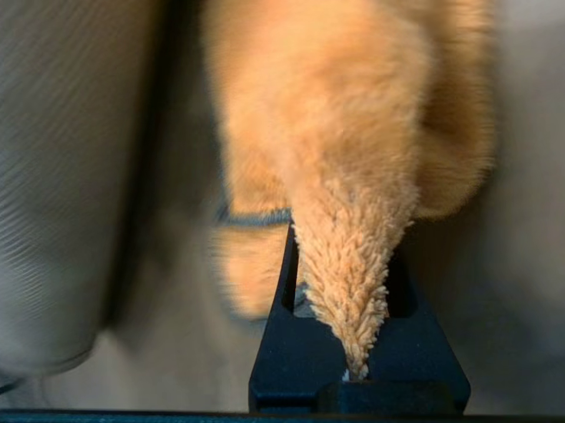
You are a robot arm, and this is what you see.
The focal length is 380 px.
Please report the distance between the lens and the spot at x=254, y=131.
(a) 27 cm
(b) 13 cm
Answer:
b
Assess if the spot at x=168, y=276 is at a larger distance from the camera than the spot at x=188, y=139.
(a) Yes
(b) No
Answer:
a
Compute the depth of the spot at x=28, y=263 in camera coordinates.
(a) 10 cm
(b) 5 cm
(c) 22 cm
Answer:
c
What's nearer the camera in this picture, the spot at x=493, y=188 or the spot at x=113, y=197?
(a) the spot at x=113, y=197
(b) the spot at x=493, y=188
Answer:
b
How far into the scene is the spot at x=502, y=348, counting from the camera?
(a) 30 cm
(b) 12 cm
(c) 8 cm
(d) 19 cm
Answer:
b
